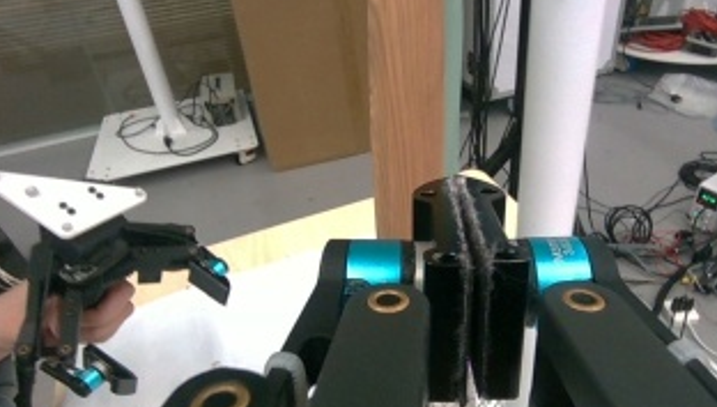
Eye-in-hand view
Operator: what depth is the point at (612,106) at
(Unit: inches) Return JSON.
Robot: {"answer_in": 88.1}
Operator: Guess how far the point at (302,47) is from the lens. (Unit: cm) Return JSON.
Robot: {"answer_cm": 182.1}
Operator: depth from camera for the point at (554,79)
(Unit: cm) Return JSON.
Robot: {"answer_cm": 13.7}
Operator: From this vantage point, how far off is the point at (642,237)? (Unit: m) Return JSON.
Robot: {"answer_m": 1.454}
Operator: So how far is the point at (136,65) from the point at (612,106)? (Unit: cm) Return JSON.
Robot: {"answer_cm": 223.6}
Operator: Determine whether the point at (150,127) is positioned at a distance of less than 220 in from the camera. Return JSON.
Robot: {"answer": true}
